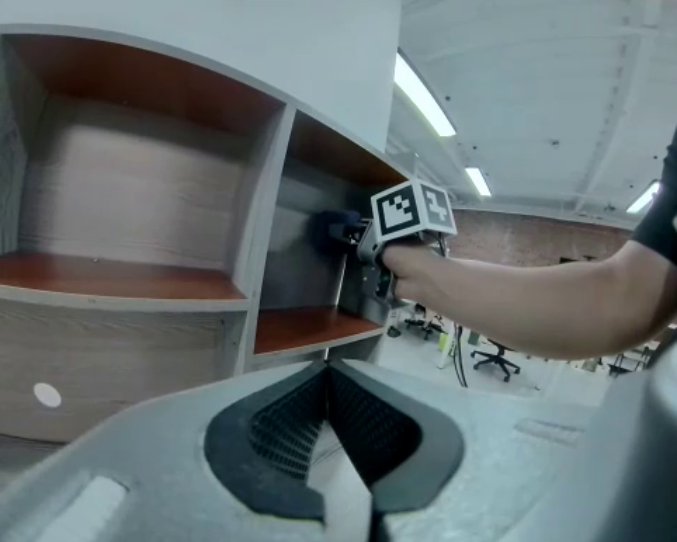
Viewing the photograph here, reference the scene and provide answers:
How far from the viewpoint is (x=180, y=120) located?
0.661ft

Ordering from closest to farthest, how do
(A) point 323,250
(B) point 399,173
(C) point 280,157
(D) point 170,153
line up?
(C) point 280,157 → (D) point 170,153 → (B) point 399,173 → (A) point 323,250

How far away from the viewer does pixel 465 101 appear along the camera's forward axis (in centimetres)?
171.2

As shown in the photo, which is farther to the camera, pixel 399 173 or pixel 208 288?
pixel 399 173

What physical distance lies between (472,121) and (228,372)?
10.380ft

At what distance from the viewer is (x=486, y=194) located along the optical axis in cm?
336.1

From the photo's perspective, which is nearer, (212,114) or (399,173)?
(212,114)

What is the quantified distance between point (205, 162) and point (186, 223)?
0.091m

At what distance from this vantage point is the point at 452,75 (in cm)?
140.0

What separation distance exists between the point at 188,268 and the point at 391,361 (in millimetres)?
2379

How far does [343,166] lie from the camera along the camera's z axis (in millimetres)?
333

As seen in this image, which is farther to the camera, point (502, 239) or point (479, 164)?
point (502, 239)

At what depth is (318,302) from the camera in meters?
0.443

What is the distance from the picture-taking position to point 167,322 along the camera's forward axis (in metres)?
0.255

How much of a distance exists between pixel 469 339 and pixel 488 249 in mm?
2532

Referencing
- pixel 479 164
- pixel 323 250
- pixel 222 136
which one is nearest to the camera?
pixel 222 136

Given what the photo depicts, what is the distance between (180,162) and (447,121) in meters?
2.248

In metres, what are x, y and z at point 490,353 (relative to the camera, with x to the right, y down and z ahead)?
(2.209, 1.221, 2.653)

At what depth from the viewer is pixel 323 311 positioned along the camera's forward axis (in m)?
0.414

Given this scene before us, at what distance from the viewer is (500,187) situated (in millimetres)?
3555

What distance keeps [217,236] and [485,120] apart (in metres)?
3.053

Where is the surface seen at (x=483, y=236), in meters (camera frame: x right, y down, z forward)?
(3.397, -0.759, 4.392)

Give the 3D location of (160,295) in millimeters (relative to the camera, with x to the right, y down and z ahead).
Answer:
(-154, 24, 152)
